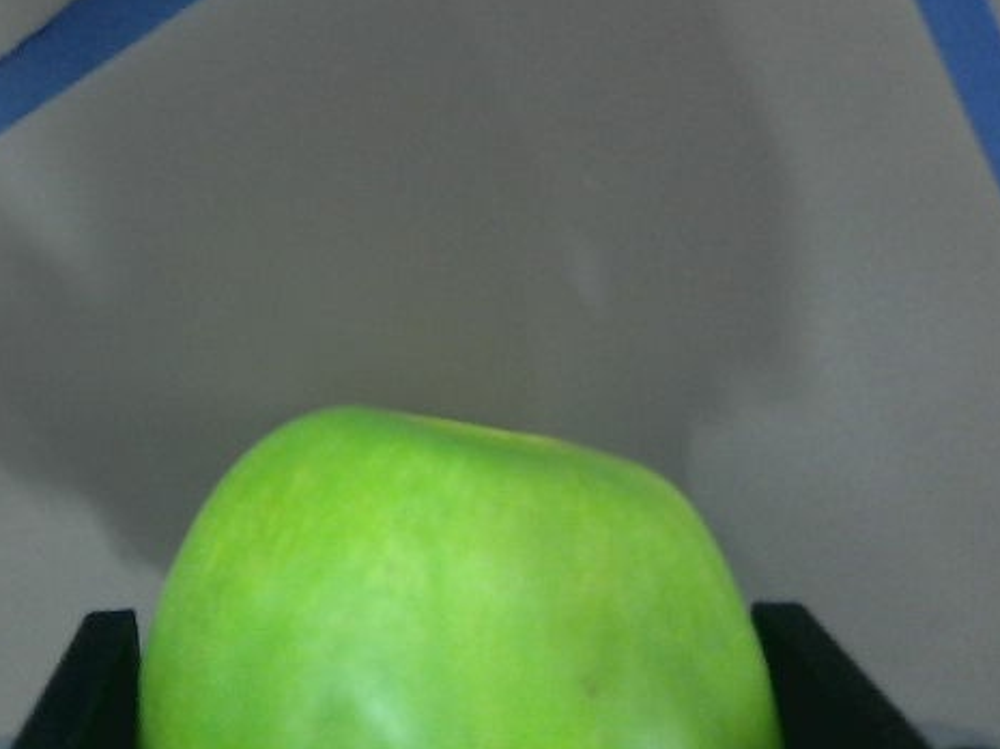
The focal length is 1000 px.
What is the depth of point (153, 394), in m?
0.16
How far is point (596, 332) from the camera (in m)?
0.17
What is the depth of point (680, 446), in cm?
17.2
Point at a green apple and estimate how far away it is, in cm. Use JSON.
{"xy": [405, 599], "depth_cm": 12.5}
